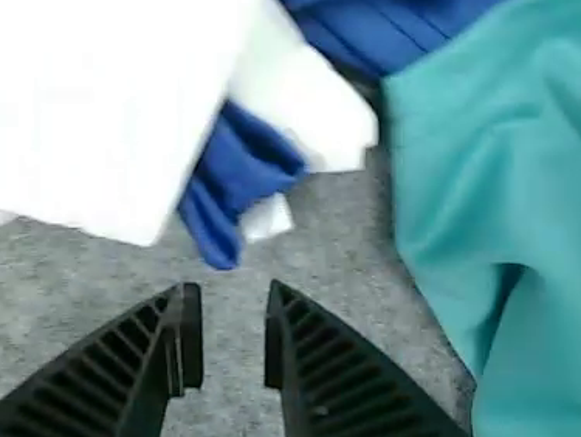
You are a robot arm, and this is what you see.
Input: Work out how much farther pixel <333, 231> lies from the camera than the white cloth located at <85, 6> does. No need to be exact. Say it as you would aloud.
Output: nine centimetres
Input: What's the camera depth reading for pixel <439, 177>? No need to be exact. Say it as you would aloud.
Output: twenty-one centimetres
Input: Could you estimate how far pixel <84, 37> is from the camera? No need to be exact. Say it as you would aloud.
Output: thirteen centimetres
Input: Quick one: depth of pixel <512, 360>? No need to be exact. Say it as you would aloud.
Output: twenty-four centimetres
